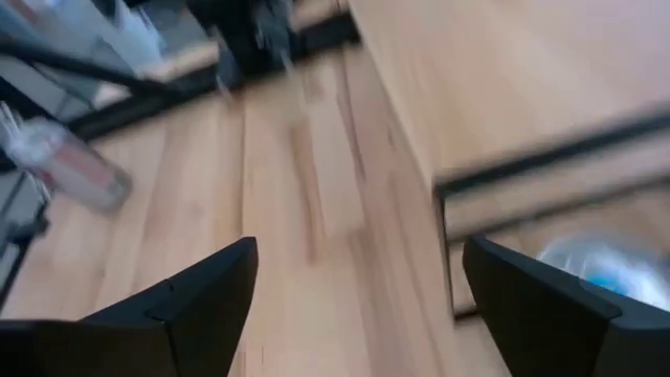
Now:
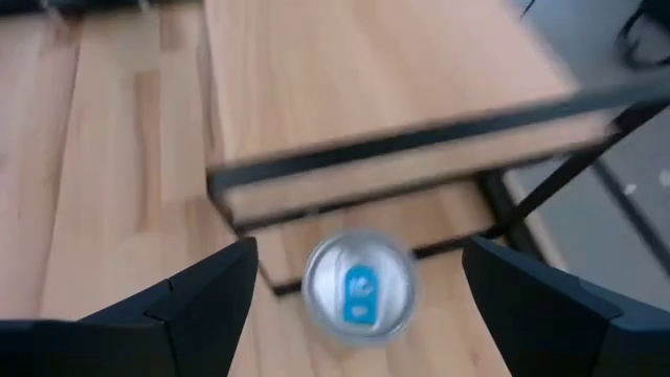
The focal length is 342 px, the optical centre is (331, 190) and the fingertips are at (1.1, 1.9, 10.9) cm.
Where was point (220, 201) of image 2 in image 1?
[443, 208]
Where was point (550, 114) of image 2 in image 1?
out of view
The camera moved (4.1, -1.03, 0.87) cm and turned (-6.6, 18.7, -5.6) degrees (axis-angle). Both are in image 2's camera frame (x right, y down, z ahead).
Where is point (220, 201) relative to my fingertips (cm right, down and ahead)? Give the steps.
Match in image 1: (443, 208)
Lens distortion: small
With the camera's turn undone = (443, 208) rotated by (6.6, -18.7, 5.6) degrees = (327, 173)
Parallax in x = 327 - 220 = 107 px
Pixels from centre = 327 - 331 = -4 px
Depth = (focal length · move right - pixels from centre · move ahead) / parallax = (342 · 4.1 - (-4) · 0.87) / 107 = (1402.2 - (-3.48)) / 107 = 1405.68 / 107 = 13.1 cm
Right of the camera = (x - centre x) · depth / focal length = (220 - 331) · 13.1 / 342 = -4.3 cm
Down from the camera = (y - centre y) · depth / focal length = (201 - 190) · 13.1 / 342 = 0.4 cm
From the fingertips = (right, down, depth) - fingertips = (-4.3, 0.4, 13.1) - (1.1, 1.9, 10.9) = (-5.4, -1.5, 2.2) cm
Between the fingers? no
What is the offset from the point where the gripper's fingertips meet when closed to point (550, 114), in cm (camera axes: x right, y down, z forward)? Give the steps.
Match in image 1: out of view, so can't triangulate
Depth by eye ≈ 13.9 cm
Right of the camera = (x - centre x) · depth / focal length = (550 - 331) · 13.9 / 342 = 8.9 cm
Down from the camera = (y - centre y) · depth / focal length = (114 - 190) · 13.9 / 342 = -3.1 cm
From the fingertips = (right, down, depth) - fingertips = (8.9, -3.1, 13.9) - (1.1, 1.9, 10.9) = (7.8, -5.0, 3.0) cm
Between the fingers? no
